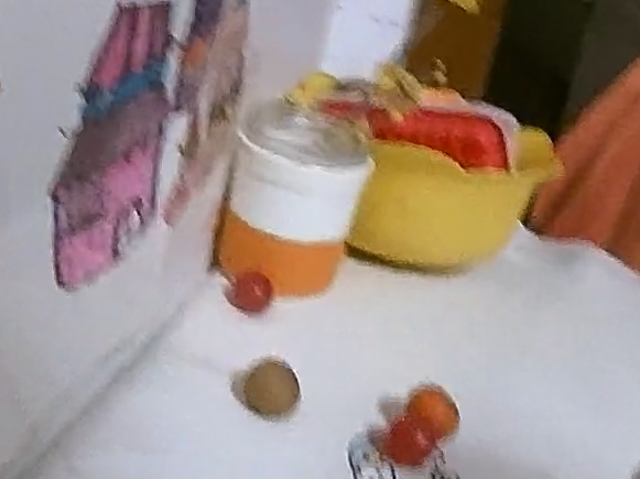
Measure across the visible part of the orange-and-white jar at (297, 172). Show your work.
Physical size ≈ 11.0 cm
Opposite edges: (265, 275), (317, 112)
Size in the image = √((317 − 265)² + (275 − 112)²) = 171 px
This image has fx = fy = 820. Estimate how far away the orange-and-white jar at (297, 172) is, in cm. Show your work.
Distance = focal length × physical size ÷ size in the image = 820 × 11.0 ÷ 171 = 52.7 cm
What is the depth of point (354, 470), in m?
0.380
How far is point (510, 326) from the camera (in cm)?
54.9
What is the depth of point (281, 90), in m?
0.580
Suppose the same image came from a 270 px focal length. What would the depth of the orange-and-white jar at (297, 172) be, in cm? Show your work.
Distance = focal length × physical size ÷ size in the image = 270 × 11.0 ÷ 171 = 17.4 cm
